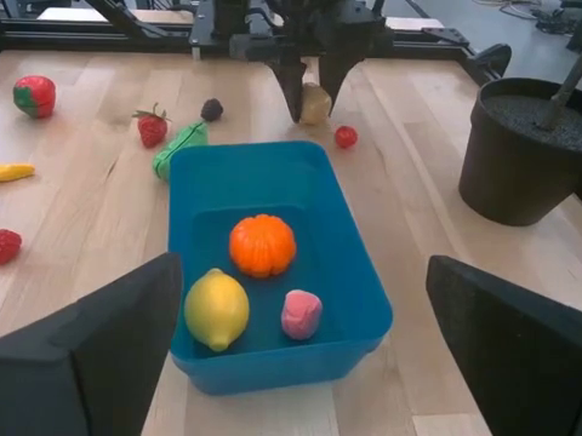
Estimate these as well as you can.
Question: Could you check whether the gripper is right or left of the lemon in this image?
Answer: right

Question: In the camera view, which horizontal direction from the gripper is the orange toy in?
Answer: left

Question: Advancing 7.2 cm: do the gripper fingertips stop short of the orange toy?
Answer: yep

